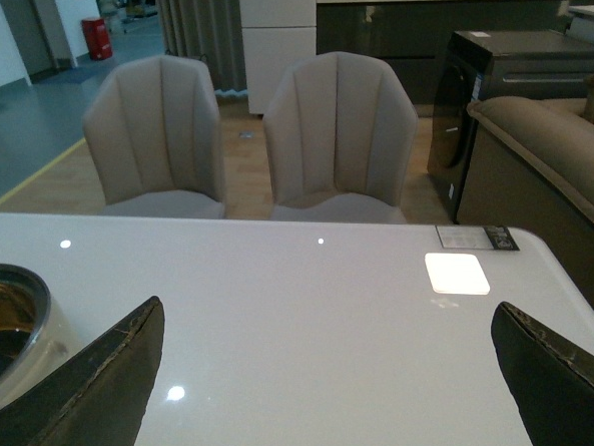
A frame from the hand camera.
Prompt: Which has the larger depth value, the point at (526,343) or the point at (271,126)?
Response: the point at (271,126)

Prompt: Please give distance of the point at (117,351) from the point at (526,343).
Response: 3.4 inches

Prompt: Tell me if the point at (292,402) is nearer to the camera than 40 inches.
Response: yes

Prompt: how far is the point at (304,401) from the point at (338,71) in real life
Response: 36.0 inches

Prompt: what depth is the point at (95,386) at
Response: 2.8 inches

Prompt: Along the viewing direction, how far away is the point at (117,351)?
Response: 3.1 inches

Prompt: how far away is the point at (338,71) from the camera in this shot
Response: 44.0 inches

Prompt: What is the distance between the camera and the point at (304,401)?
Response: 18.5 inches

